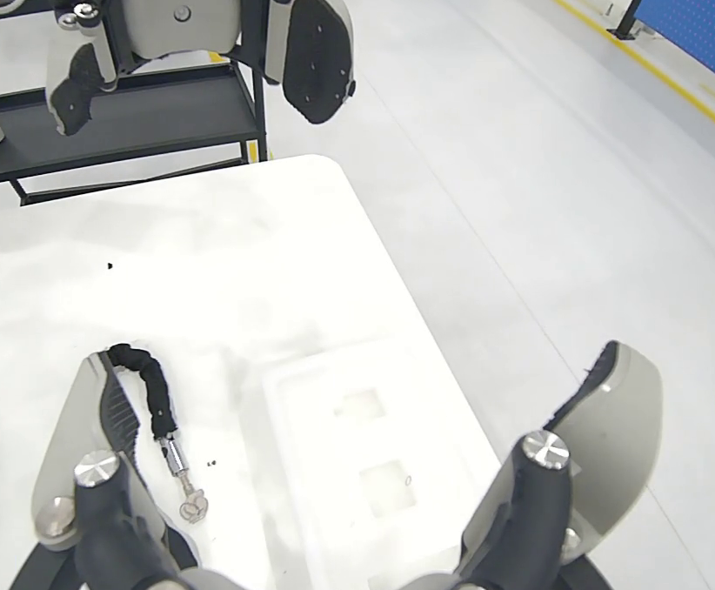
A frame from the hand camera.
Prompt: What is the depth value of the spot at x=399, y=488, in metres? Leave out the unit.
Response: 0.417

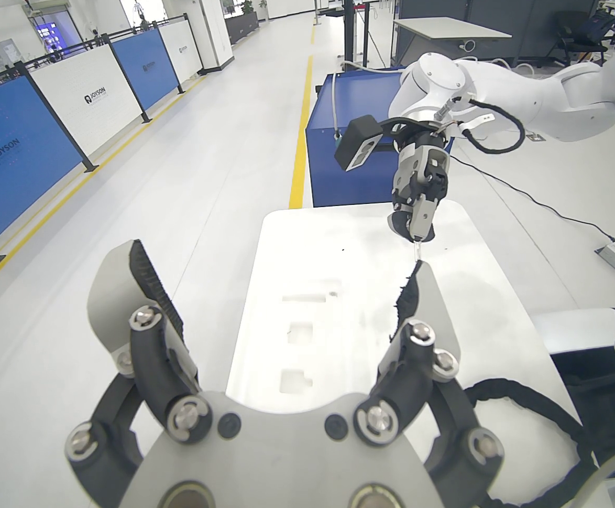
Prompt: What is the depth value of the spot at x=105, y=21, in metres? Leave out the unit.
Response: 4.196

